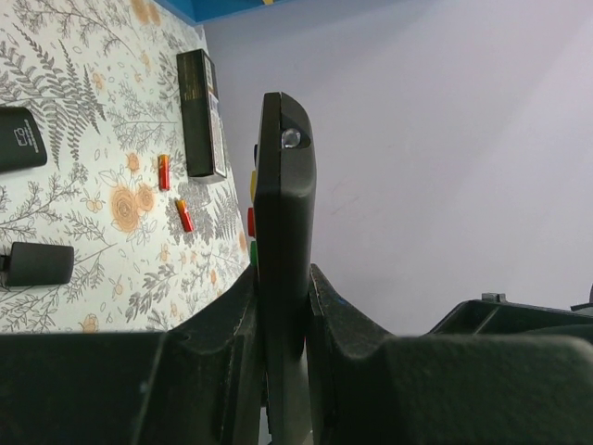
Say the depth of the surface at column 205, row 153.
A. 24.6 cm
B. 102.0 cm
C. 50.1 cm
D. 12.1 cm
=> C
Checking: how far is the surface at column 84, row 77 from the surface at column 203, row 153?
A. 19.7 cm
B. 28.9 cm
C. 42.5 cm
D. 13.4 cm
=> A
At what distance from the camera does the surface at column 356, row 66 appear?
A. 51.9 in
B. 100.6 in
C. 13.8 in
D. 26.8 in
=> D
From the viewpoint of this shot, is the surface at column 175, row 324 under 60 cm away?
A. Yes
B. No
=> A
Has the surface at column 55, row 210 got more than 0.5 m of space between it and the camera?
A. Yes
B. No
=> B
